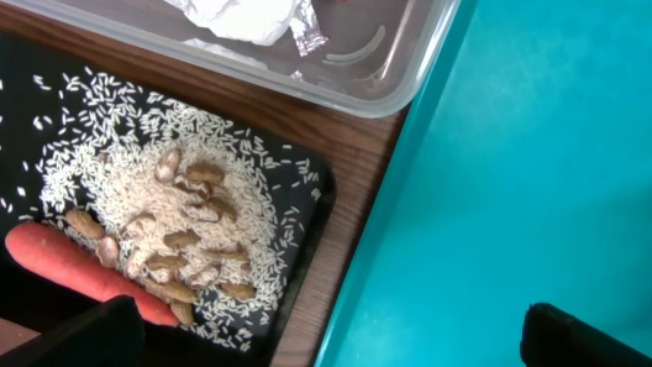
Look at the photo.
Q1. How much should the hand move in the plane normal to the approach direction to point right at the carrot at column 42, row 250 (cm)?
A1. left by 20.4 / down by 9.6

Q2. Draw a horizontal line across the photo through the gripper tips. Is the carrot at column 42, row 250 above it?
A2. yes

